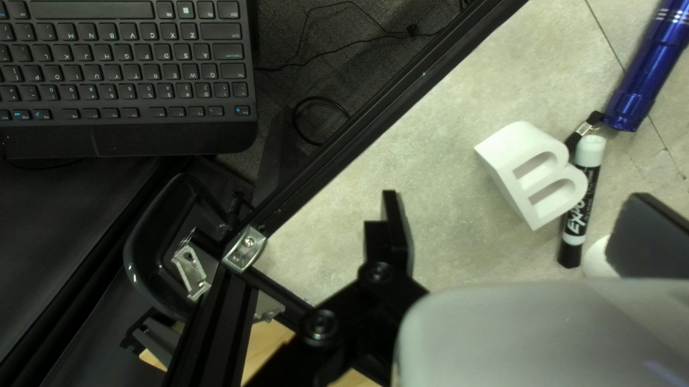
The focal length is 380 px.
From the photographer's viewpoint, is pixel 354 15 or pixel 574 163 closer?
pixel 574 163

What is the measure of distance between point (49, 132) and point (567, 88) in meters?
0.510

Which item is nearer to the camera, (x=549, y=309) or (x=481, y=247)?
(x=549, y=309)

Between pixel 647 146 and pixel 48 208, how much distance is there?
725 millimetres

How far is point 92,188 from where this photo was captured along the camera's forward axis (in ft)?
2.059

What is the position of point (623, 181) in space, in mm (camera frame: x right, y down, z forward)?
(227, -10, 313)

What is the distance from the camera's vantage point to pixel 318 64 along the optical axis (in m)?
1.181

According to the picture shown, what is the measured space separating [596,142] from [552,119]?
0.034 m

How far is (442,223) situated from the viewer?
31.6 centimetres

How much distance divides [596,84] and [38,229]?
26.85 inches

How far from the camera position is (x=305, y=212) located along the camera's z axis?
300 millimetres

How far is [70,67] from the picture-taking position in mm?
398

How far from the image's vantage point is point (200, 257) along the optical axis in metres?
0.318

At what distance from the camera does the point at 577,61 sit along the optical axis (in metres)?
0.262

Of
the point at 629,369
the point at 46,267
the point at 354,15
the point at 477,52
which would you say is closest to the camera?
the point at 629,369

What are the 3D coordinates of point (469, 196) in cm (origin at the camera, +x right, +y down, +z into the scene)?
(10.0, 0.2, 30.7)

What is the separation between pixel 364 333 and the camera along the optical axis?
4.03 inches

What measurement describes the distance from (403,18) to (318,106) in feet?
1.201

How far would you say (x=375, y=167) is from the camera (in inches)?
11.29

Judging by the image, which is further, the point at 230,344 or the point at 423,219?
the point at 423,219

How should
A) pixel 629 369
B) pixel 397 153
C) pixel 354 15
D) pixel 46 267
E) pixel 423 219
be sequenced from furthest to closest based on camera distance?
pixel 354 15 → pixel 46 267 → pixel 423 219 → pixel 397 153 → pixel 629 369

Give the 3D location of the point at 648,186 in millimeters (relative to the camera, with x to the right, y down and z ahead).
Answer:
(251, -6, 318)

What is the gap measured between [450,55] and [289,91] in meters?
1.018
